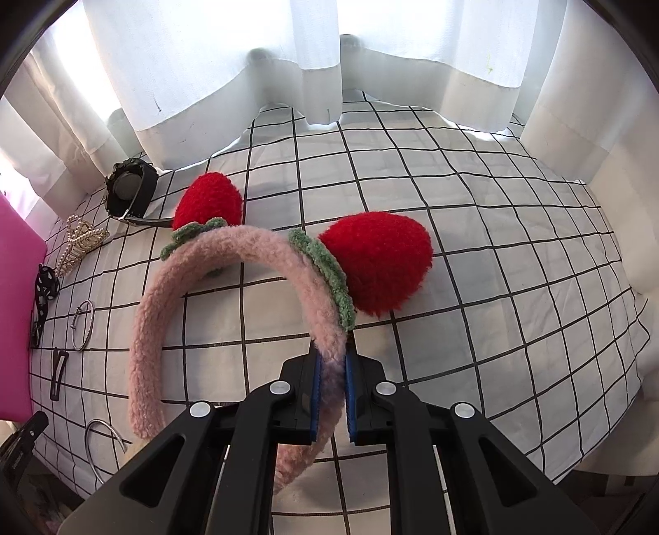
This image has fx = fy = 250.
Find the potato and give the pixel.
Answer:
No potato in view, so I can't say.
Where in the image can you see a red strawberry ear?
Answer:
<375, 263>
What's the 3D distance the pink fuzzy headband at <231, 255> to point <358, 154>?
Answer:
15.0 centimeters
